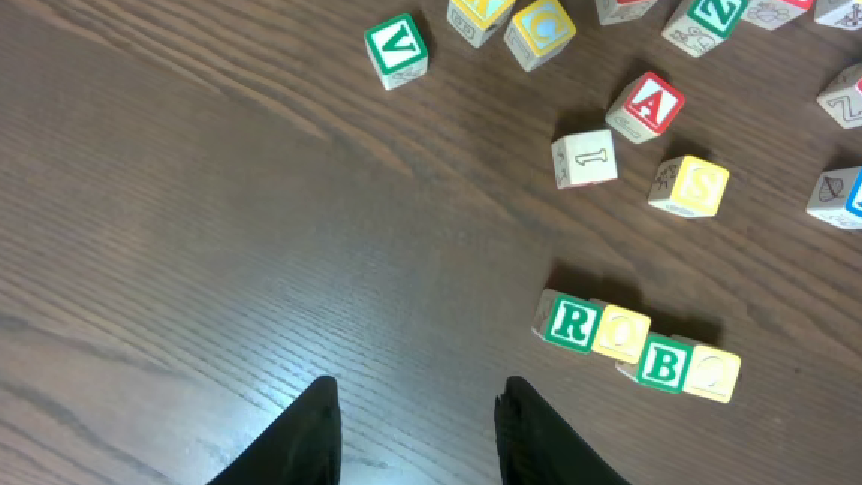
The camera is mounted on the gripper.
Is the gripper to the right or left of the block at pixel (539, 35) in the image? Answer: Left.
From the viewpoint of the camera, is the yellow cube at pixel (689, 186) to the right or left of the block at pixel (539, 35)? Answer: Right.
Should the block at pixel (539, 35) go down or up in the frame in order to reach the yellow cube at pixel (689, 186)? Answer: Down.
